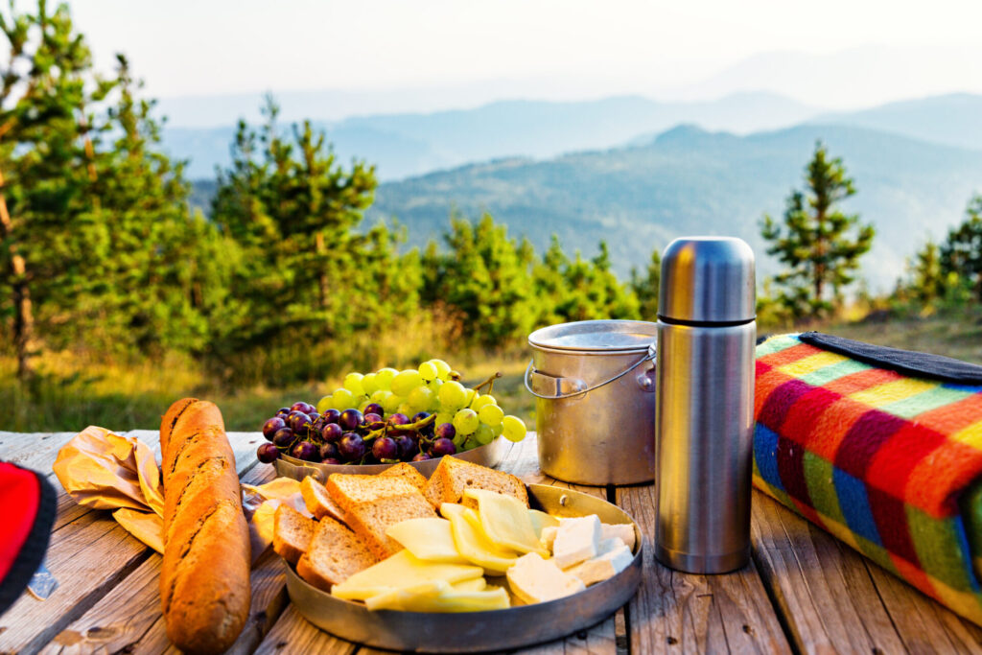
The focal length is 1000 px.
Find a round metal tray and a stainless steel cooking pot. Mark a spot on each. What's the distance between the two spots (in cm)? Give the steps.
Round metal tray: at (373, 468), depth ≈ 82.0 cm
Stainless steel cooking pot: at (595, 401), depth ≈ 81.4 cm
Gap in the image plane ≈ 18.8 cm
Depth gap = 82.0 - 81.4 = 0.6 cm
Total distance = √(gap in the image plane² + depth gap²) = √(18.8² + 0.6²) = 18.8 cm
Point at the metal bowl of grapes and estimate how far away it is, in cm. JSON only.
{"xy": [391, 424], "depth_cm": 85.0}
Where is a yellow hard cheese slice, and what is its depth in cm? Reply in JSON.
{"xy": [402, 575], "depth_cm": 62.2}
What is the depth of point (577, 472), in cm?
84.4
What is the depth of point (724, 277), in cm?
62.9
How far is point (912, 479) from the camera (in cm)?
63.8
